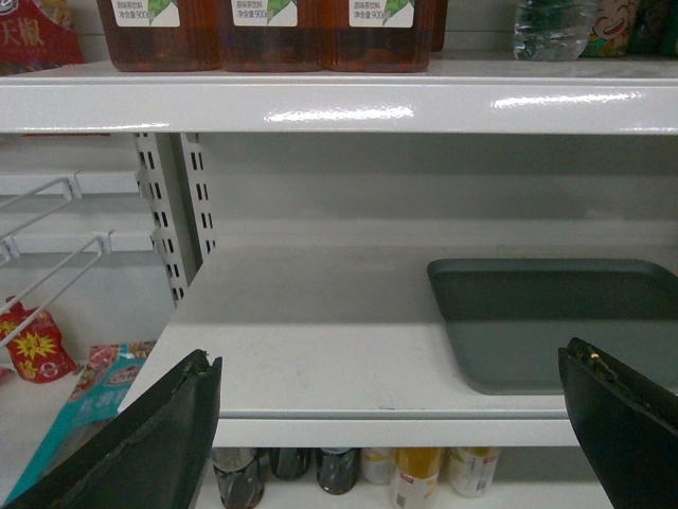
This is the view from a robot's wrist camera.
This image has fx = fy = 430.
[request] Please report the distance between the lens and the point at x=663, y=249. Answer in cm. Number only.
[reply] 68.0
[request] How far does the point at x=264, y=314 sit from the point at x=382, y=50, in cm? Number only.
[reply] 35.1
[request] Is the point at x=190, y=204 less than 140 cm away from where the picture was taken?
[reply] yep
[request] Farther one, the point at x=252, y=334 or the point at x=568, y=269?
[reply] point at x=568, y=269
[request] In this image, which is closer: the point at x=382, y=50 or the point at x=52, y=181?
[reply] point at x=382, y=50
[request] Estimate how far from the lens the point at x=264, y=314 is. Answer in cm. Number only.
[reply] 53.7
[request] Tell me how far it is between the point at x=52, y=181 and the point at x=252, y=334. Answer in cm. Number only.
[reply] 38.2
